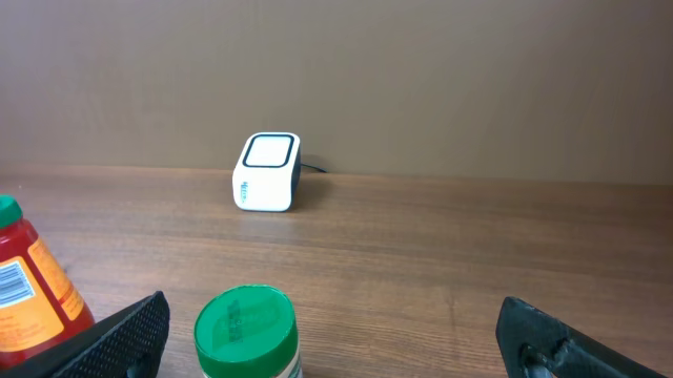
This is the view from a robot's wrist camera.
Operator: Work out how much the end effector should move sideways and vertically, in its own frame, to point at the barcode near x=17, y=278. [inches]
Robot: 8.6 in left and 3.3 in down
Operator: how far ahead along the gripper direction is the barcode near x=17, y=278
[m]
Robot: 0.113 m
